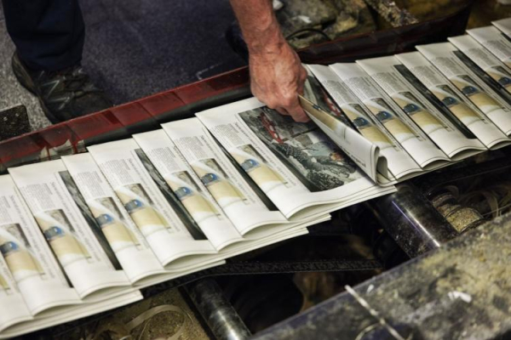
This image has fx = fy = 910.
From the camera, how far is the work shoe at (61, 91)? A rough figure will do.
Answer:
2.1m
